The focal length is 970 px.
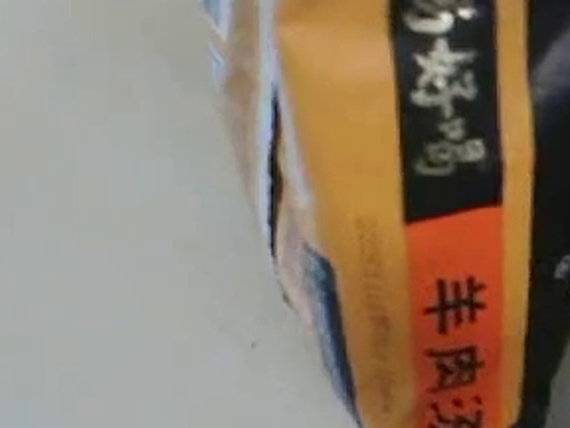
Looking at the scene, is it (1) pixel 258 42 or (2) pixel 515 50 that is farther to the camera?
(1) pixel 258 42

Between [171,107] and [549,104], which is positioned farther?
[171,107]

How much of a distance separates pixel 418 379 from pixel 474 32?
6.7cm

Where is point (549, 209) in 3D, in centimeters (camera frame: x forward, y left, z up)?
(16.2, -4.4, 0.1)

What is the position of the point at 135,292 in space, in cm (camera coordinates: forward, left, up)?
(32.4, 5.0, -2.6)

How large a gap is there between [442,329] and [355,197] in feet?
0.109

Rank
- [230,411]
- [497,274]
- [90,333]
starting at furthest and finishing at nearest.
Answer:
[90,333]
[230,411]
[497,274]

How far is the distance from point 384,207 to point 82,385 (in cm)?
20.2

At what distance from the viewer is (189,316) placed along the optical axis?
30.2cm

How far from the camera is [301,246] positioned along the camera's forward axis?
6.74 inches

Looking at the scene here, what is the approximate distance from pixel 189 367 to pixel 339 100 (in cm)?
16.9

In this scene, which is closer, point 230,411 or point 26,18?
point 230,411

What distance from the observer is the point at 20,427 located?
1.130 feet

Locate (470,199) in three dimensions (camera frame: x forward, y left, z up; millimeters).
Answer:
(155, -29, 2)

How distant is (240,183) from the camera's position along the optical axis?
306 mm

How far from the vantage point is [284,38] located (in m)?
0.136

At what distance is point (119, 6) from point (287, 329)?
7.09 inches

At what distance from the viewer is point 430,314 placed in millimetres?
167

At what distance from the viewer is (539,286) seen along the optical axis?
0.562ft

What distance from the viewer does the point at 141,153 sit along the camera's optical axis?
1.146ft

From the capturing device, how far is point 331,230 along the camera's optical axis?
15.8 centimetres

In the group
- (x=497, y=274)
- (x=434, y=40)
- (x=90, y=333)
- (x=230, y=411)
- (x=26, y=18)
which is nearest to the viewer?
(x=434, y=40)

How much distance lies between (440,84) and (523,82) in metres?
0.014
